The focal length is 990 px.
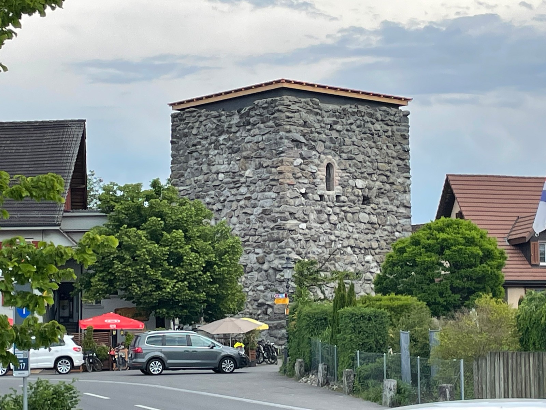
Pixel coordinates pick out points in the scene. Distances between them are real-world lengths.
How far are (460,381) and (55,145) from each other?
101 ft

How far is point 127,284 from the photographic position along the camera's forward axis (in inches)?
1658

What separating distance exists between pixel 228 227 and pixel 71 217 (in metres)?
7.43

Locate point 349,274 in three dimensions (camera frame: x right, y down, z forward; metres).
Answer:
(3.54, 3.19, 45.53)

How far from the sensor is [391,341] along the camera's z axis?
28078 millimetres

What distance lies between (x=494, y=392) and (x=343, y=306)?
384 inches

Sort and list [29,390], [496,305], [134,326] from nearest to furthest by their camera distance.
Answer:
[29,390], [496,305], [134,326]

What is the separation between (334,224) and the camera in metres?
47.3

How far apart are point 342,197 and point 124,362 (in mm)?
13388

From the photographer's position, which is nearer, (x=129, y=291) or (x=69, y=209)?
(x=129, y=291)

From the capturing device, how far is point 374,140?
49.2 meters

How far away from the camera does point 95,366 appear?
4038 centimetres

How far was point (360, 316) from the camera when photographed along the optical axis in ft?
91.5

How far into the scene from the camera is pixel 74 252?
1073 cm

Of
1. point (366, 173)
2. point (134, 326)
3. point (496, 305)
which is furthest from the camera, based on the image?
point (366, 173)

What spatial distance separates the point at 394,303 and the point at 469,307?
10.4 meters

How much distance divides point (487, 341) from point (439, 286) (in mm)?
18324

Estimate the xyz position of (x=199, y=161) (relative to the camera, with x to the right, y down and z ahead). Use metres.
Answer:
(-3.69, -2.19, 49.50)

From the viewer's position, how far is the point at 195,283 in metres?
42.2

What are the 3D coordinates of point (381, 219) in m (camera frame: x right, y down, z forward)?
(5.45, 0.75, 49.69)

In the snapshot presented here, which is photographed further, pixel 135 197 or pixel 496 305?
pixel 135 197

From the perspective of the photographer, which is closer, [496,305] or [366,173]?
[496,305]

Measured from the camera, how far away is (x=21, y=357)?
16094mm
